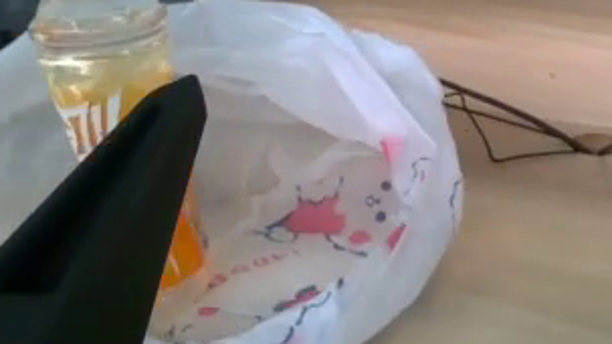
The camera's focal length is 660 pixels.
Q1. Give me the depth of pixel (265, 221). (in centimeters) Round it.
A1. 49 centimeters

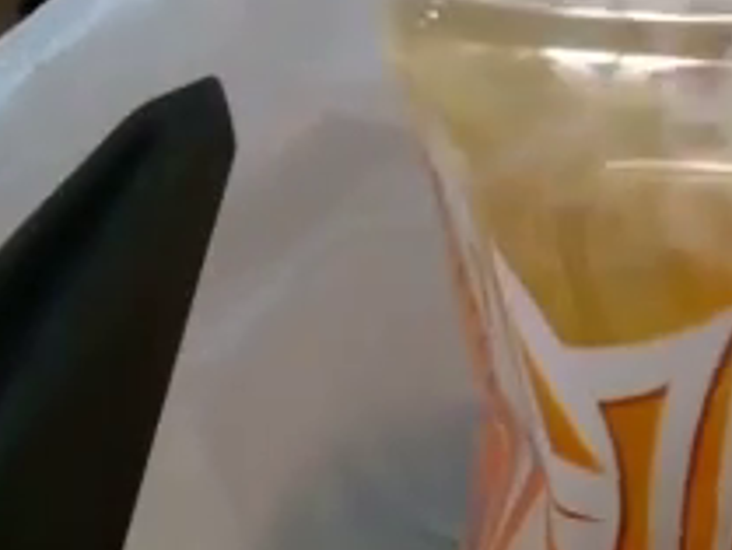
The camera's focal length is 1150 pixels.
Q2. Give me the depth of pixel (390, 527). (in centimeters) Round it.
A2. 22 centimeters

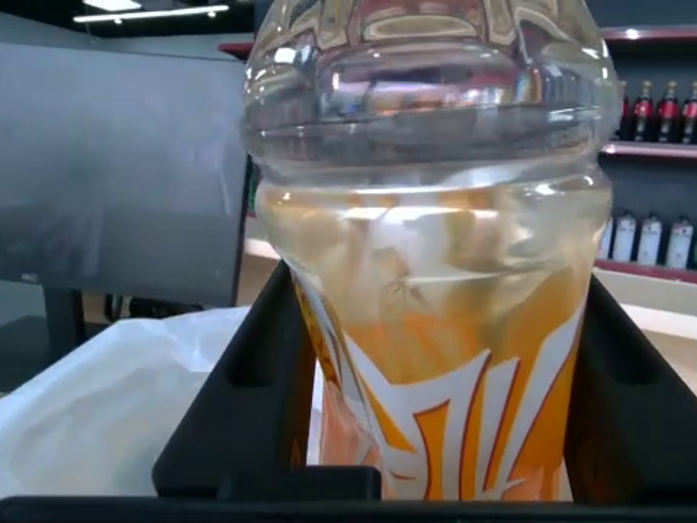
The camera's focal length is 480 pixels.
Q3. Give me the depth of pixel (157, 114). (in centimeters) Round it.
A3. 55 centimeters

